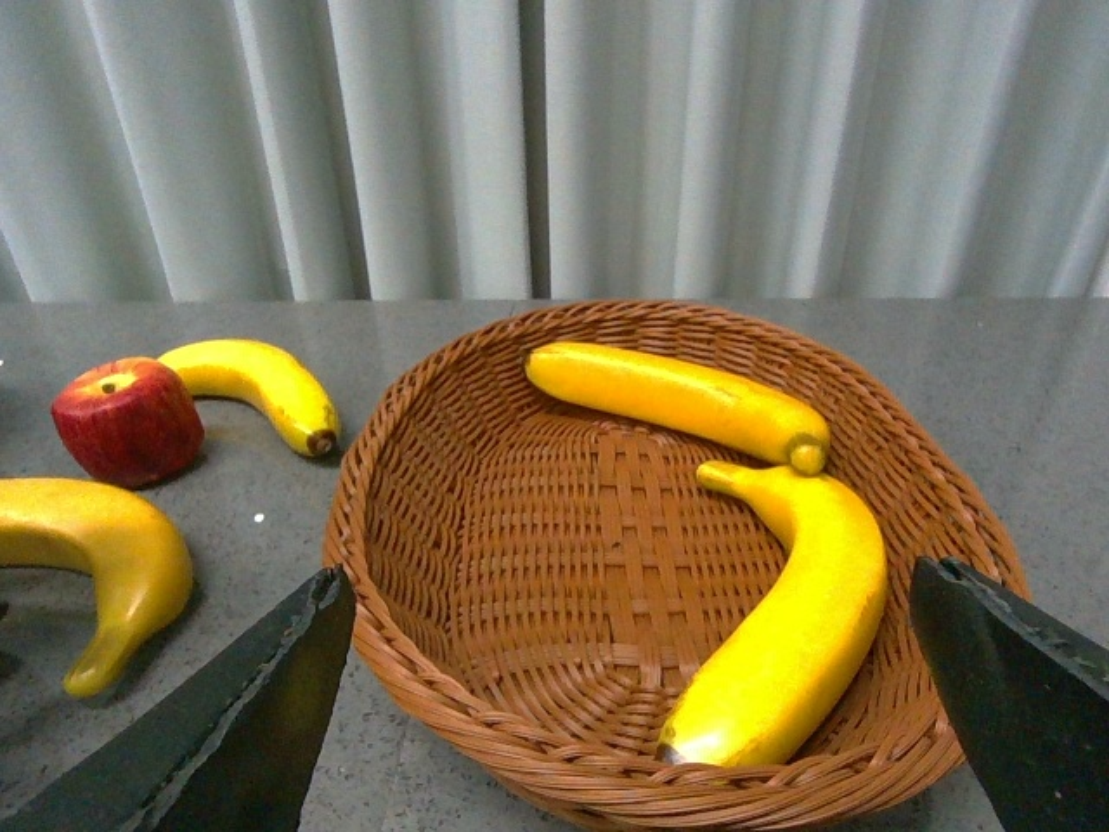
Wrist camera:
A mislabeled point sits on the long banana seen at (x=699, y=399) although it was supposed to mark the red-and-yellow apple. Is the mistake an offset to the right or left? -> right
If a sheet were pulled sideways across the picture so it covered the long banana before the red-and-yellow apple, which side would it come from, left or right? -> right
